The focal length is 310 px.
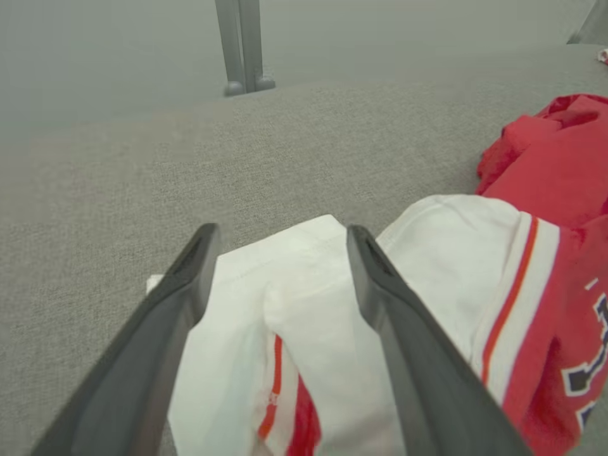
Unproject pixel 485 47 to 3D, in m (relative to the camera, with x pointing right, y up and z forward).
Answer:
(0.461, 0.461, 0.804)

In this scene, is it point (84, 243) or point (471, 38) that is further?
point (471, 38)

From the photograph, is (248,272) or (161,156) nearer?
(248,272)

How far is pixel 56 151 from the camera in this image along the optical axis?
0.848 ft

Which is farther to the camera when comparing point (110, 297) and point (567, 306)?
point (110, 297)

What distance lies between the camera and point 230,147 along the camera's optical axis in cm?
26.0

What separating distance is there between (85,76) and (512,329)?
0.660 meters

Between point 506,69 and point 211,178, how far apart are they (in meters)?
0.388

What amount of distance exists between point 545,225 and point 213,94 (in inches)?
24.02

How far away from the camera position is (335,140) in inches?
10.62

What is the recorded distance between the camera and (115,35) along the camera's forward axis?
0.467 m

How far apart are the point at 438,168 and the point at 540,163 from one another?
0.248 feet

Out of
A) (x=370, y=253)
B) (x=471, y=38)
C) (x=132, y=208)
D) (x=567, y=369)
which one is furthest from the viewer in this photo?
(x=471, y=38)

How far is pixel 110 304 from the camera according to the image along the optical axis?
0.547ft

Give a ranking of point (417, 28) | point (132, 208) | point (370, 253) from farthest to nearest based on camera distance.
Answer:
1. point (417, 28)
2. point (132, 208)
3. point (370, 253)

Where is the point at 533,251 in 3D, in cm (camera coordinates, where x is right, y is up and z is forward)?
(9.9, -1.0, 14.1)

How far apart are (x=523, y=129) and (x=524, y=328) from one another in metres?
0.132

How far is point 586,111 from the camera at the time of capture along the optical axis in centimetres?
21.0

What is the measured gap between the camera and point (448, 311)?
0.126m

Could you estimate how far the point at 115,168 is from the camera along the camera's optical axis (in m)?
0.241

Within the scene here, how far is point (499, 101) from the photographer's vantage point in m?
0.327

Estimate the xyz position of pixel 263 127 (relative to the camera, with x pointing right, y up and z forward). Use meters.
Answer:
(-0.038, 0.094, 0.284)

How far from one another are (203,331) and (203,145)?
0.170 metres
